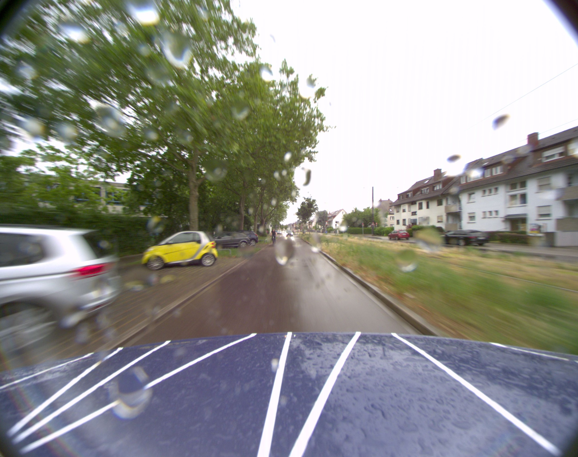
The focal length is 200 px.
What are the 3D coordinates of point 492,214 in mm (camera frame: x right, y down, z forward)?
(24978, -2004, 25076)

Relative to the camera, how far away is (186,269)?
8.60 m

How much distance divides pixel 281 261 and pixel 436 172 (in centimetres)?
4089

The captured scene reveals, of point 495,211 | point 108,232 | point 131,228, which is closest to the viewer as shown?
point 108,232

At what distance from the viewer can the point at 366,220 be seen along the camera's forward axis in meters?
62.2

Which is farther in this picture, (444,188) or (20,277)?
(444,188)

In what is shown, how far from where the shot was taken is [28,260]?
2.64 meters

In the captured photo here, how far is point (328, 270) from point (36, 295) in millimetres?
7480

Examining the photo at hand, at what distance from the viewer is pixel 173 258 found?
790cm

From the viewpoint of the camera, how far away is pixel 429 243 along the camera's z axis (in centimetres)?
2434

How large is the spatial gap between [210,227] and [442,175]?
134ft

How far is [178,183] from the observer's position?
16004mm

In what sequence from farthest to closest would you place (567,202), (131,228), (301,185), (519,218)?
(301,185)
(519,218)
(567,202)
(131,228)

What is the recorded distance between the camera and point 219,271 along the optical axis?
8122 mm

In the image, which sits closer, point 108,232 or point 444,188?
point 108,232

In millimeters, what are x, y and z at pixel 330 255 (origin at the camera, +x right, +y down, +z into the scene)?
(2185, 1332, 10913)

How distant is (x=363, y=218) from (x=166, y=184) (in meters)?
53.5

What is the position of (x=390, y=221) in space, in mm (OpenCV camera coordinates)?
(35487, -3132, 71848)

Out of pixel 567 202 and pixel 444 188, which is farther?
pixel 444 188

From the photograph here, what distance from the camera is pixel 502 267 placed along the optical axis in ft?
29.0

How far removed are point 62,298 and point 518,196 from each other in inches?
1365

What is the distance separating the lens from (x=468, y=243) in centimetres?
1785

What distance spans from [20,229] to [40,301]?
736 cm
